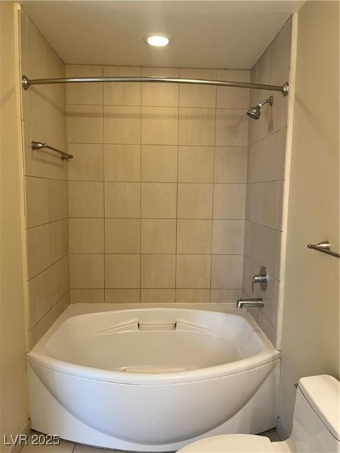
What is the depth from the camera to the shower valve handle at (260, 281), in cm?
200.8
